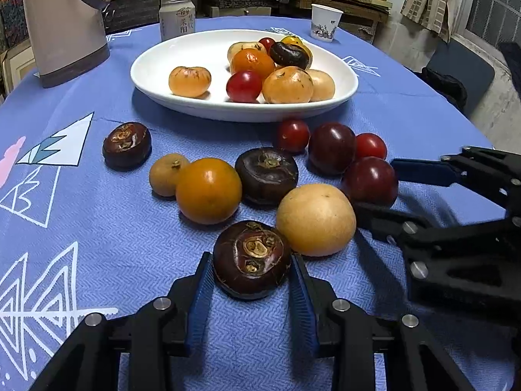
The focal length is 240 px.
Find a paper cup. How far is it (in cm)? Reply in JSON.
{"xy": [325, 17], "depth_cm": 38.4}
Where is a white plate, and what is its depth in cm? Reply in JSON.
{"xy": [205, 49], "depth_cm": 29.4}
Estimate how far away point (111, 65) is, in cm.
30.5
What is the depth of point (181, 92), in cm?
19.1
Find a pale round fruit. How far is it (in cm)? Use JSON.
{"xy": [314, 216], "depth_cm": 11.6}
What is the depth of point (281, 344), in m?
0.10
